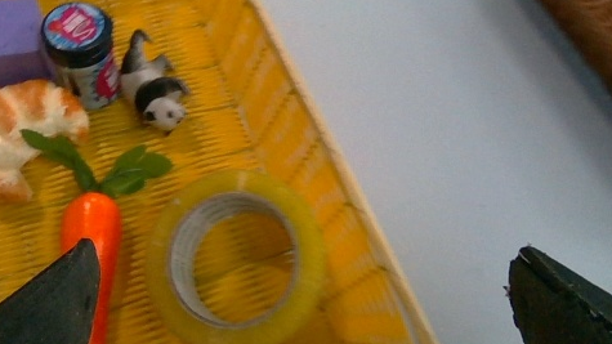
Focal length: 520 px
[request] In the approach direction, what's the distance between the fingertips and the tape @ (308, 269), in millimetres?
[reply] About 145 millimetres.
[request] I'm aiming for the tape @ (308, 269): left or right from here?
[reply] Right.
